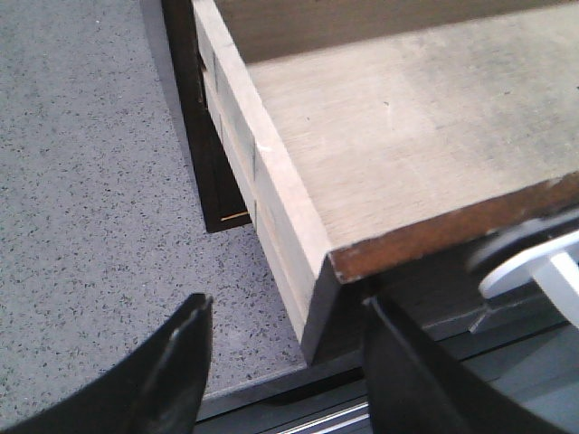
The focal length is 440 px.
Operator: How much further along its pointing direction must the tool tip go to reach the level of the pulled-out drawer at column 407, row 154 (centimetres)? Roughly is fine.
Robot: 13 cm
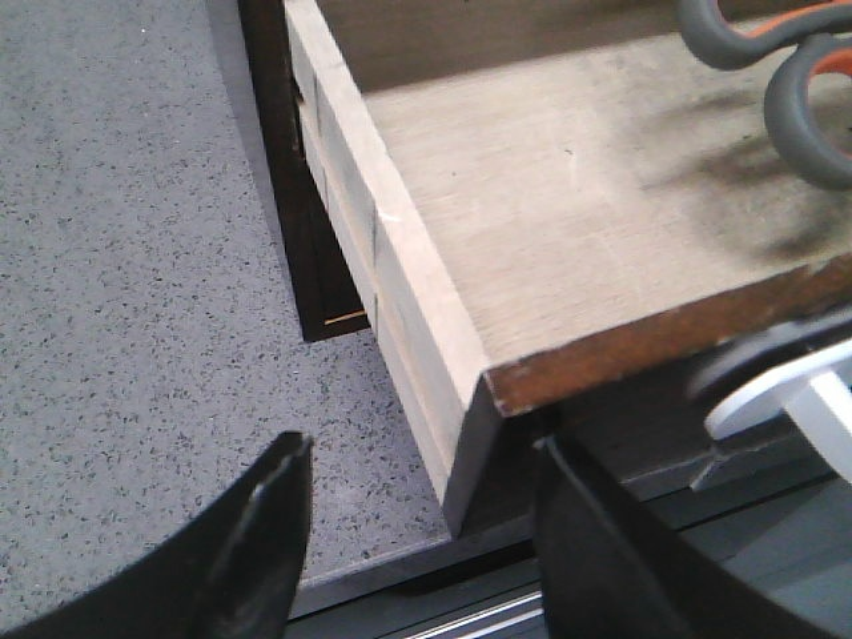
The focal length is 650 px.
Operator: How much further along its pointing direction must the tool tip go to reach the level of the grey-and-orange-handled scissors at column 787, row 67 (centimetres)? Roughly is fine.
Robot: 10 cm
